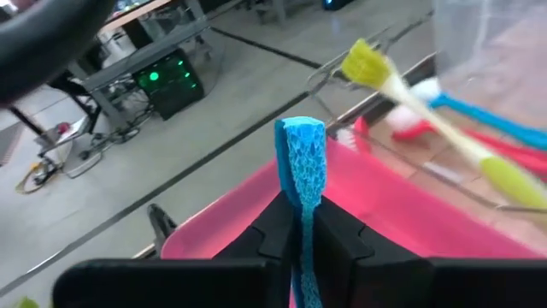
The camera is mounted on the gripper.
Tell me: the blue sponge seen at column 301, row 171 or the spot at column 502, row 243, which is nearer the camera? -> the blue sponge seen at column 301, row 171
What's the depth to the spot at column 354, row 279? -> 2.3 inches
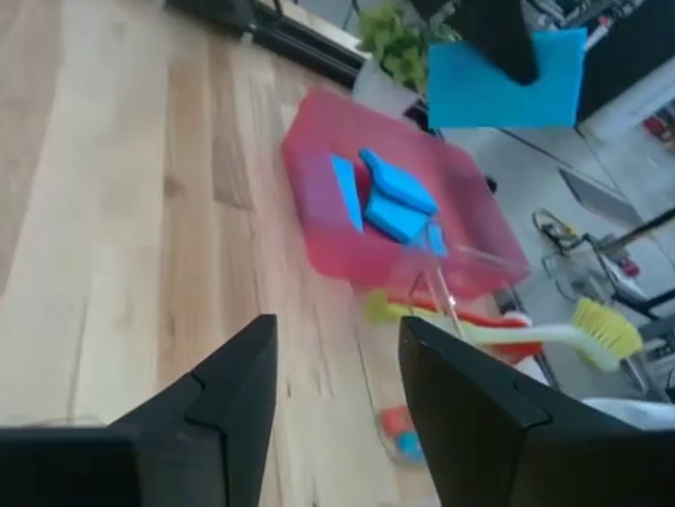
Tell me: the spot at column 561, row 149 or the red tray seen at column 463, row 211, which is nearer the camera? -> the red tray seen at column 463, row 211
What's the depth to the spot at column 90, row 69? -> 15.6 inches
